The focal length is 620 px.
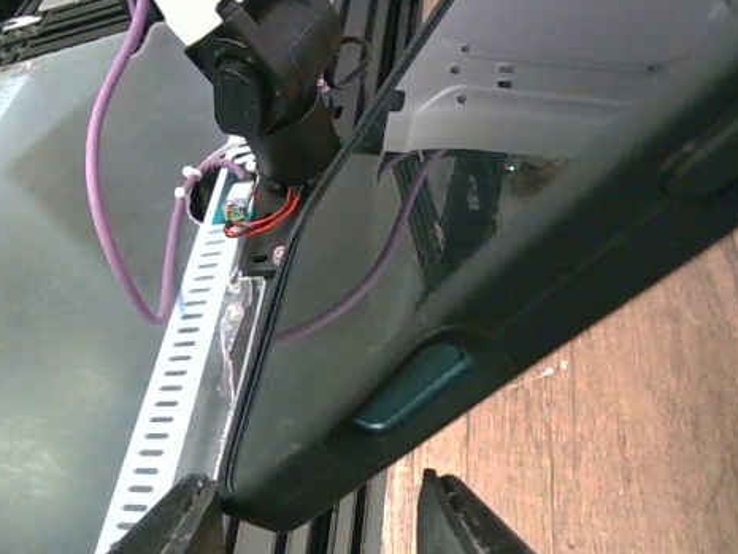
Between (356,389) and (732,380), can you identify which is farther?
(732,380)

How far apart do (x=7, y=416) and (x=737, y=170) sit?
481 mm

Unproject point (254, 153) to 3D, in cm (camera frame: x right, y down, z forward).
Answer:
(-8.3, -8.9, 44.2)

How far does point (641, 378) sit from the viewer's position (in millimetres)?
322

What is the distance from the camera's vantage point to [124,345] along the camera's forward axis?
1.401 ft

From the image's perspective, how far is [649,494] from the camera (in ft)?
0.950

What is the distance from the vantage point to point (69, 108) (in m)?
0.659

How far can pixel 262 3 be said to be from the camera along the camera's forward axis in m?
0.353

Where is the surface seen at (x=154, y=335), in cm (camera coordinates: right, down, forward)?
(-15.1, 4.1, 42.4)

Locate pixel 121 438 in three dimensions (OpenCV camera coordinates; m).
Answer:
(-0.158, 0.104, 0.380)

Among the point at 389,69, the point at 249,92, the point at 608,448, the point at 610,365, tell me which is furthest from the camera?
the point at 389,69

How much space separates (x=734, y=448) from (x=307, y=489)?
280 millimetres

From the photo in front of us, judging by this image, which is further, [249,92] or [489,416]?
[249,92]

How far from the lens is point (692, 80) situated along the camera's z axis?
42 millimetres

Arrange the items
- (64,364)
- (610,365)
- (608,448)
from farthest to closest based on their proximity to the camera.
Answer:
(64,364) → (610,365) → (608,448)

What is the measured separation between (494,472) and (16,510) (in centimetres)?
29.5

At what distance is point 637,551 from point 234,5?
1.102 feet

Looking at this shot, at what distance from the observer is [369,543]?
30.7cm

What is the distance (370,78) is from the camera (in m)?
0.530

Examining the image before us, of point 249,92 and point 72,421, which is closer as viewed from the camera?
point 249,92

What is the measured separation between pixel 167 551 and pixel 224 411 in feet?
1.038

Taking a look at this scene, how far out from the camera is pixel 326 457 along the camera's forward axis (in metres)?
0.072

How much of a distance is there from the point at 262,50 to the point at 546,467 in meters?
0.269
